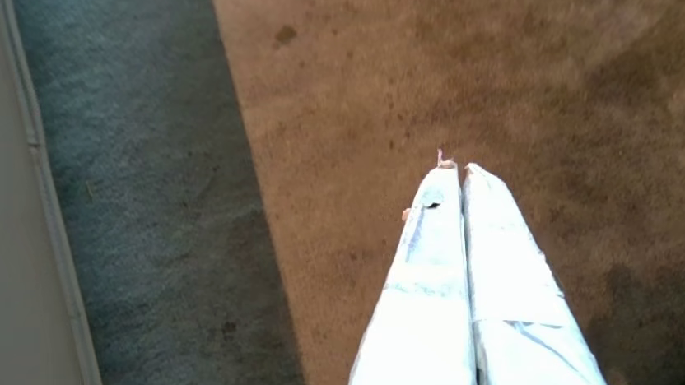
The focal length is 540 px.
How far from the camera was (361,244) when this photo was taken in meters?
0.582

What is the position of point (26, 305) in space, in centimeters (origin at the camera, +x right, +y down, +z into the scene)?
(-22.1, 8.1, 40.2)

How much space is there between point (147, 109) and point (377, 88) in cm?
25.8

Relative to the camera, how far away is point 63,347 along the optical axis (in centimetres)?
43.3

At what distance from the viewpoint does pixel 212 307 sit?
602mm

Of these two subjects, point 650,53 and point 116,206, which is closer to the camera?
point 650,53

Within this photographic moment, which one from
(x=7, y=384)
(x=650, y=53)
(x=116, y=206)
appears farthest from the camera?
(x=116, y=206)

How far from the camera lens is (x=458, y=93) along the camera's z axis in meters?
0.574

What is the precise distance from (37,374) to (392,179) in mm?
355

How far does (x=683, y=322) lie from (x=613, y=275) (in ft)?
0.299

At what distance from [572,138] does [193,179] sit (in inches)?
16.51

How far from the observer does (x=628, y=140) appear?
1.781 feet

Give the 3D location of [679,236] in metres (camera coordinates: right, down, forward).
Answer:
(0.364, 0.047, 0.530)

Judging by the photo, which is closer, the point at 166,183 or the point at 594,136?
the point at 594,136

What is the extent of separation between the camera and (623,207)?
540 mm

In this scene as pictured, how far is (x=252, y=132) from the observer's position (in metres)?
0.606

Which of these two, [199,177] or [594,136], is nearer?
[594,136]

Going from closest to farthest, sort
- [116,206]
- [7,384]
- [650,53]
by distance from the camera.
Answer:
[7,384] → [650,53] → [116,206]

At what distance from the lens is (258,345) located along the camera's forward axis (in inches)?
23.32

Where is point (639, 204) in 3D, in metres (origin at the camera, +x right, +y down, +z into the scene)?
(0.321, 0.013, 0.538)

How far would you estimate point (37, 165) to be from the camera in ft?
1.555

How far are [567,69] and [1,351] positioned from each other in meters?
0.553

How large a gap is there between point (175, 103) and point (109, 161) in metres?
0.099
